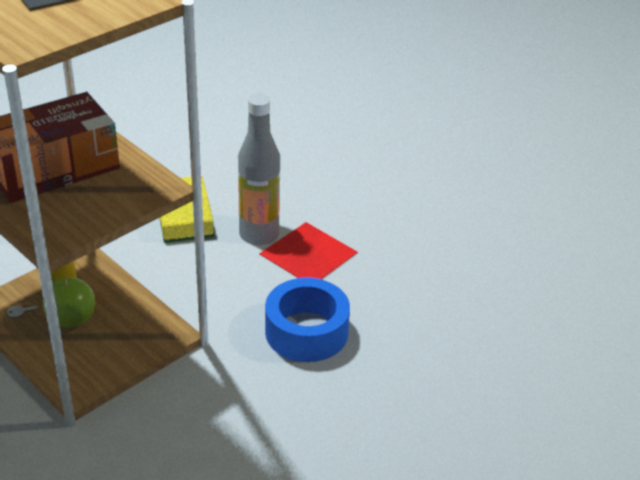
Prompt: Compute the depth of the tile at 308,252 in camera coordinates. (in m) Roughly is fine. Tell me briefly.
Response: I'd say 1.5 metres.

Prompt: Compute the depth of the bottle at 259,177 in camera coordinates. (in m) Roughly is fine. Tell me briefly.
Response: I'd say 1.5 metres.

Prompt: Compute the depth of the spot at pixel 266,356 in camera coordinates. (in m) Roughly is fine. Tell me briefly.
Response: I'd say 1.4 metres.

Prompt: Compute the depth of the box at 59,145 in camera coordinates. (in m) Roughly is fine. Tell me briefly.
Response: I'd say 1.2 metres.

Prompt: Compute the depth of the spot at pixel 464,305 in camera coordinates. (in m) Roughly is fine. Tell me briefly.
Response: I'd say 1.5 metres.

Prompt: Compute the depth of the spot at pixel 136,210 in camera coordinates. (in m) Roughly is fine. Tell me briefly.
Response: I'd say 1.2 metres.

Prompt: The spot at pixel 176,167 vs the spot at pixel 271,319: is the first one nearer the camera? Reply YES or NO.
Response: NO

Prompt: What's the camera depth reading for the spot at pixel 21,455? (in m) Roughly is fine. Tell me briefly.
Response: 1.2 metres or so.

